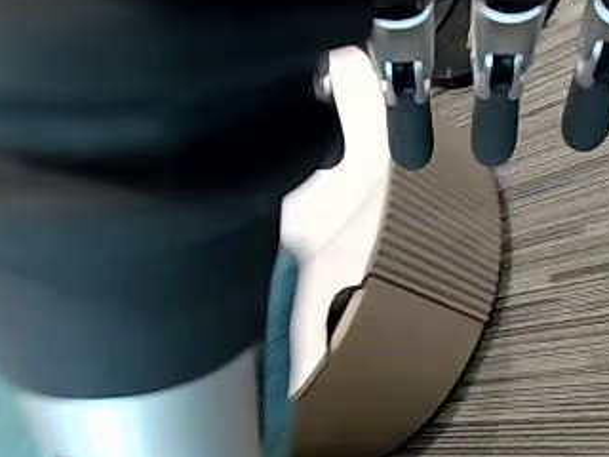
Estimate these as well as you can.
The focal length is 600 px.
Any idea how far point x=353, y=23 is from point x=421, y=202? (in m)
0.701 metres
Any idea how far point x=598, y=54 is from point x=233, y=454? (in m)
0.119 metres
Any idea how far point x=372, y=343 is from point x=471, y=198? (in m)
0.285 metres
